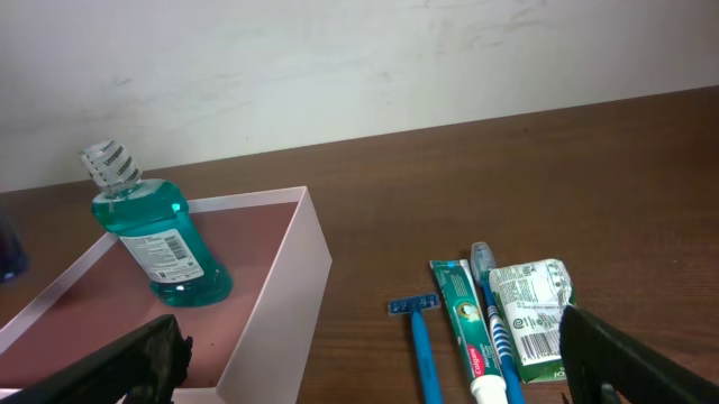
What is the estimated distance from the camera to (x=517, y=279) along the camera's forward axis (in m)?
0.268

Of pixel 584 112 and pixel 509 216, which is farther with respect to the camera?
pixel 584 112

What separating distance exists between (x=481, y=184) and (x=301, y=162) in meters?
0.297

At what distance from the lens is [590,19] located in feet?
1.614

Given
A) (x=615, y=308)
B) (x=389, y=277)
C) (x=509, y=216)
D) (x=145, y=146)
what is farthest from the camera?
(x=145, y=146)

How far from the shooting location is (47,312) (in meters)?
0.281

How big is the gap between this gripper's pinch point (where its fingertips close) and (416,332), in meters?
0.189

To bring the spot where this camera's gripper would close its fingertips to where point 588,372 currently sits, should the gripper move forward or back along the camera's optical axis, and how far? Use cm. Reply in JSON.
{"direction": "back", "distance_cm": 1.8}

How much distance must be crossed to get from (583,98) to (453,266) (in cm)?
40.7

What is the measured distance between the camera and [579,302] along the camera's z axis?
277 mm

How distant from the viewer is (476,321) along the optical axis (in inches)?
10.20

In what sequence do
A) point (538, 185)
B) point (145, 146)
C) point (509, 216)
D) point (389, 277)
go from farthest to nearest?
point (145, 146) > point (538, 185) > point (509, 216) > point (389, 277)

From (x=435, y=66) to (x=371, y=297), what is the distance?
0.384m

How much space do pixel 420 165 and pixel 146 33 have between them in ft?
1.599

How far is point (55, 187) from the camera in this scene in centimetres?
77.1

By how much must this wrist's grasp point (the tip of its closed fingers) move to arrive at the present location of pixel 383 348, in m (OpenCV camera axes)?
(0.021, 0.079, 0.186)

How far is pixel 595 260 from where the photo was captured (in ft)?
1.005

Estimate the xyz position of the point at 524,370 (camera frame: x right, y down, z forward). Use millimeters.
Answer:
(102, 104, 221)

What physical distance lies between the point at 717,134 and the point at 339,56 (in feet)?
1.608

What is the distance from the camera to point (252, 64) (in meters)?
0.589

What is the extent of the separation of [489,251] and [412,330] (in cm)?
9.7

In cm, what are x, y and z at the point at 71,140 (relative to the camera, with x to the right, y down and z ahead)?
(-56.9, -12.0, 72.0)

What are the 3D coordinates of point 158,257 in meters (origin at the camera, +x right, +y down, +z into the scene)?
(-0.174, 0.050, 0.319)

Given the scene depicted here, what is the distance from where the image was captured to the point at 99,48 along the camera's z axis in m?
0.607

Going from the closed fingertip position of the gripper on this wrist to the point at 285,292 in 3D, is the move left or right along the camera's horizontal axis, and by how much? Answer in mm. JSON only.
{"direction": "left", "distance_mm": 50}

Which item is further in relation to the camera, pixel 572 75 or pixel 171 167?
pixel 171 167
